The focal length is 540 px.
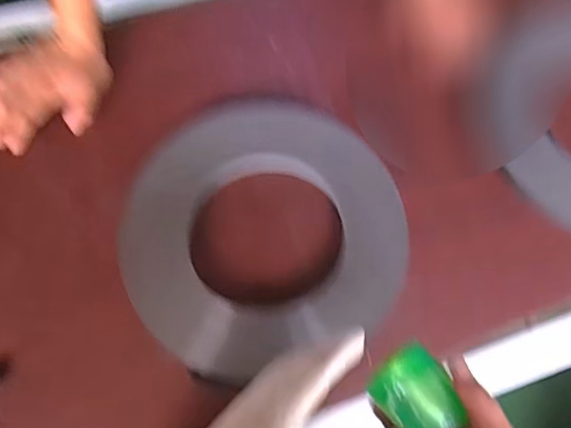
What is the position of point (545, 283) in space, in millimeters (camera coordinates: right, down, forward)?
(343, 92, 692)

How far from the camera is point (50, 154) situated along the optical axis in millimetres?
708

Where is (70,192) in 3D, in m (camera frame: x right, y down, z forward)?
(-0.268, -0.027, 0.691)

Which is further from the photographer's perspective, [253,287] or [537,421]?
[537,421]

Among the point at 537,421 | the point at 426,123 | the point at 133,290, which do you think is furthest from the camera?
the point at 537,421

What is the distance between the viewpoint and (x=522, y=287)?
69.2 cm

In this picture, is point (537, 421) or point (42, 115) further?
point (537, 421)

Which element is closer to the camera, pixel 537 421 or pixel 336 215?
pixel 336 215

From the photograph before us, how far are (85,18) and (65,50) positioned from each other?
0.048 m

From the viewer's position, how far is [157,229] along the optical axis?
66.1 cm

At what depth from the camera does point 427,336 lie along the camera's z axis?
0.671 m

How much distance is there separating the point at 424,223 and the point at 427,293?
9.3 centimetres

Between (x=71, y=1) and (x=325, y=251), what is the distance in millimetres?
433

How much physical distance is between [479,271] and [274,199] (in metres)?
0.283

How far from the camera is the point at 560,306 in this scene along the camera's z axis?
698 mm

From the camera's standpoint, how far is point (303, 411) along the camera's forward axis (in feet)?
1.235

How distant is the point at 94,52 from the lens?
2.322 feet

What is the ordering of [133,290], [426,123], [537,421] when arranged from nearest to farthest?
[133,290]
[426,123]
[537,421]

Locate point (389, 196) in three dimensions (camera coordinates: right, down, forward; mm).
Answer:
(132, -22, 677)

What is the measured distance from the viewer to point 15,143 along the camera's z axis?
704mm

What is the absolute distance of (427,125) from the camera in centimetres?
72.9

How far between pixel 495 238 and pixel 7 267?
2.009ft

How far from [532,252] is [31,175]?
2.128 ft
